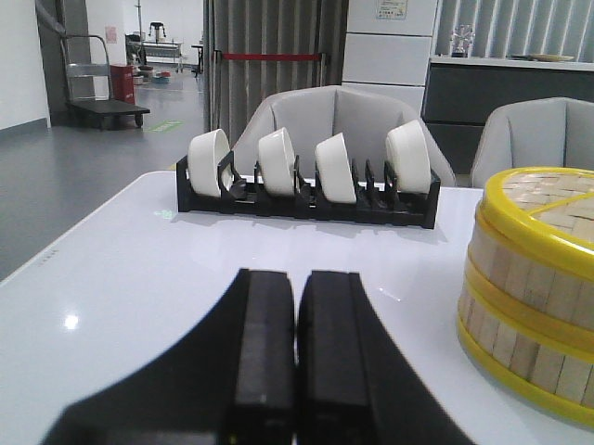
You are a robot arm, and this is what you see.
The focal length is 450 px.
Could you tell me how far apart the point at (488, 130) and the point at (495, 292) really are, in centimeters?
76.1 cm
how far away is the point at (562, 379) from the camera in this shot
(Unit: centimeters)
34.4 cm
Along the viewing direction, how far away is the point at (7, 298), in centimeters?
47.1 cm
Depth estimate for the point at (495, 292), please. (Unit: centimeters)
38.2 cm
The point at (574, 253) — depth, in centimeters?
32.0 cm
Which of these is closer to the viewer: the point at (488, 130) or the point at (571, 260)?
The point at (571, 260)
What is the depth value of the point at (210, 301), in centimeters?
48.1 cm
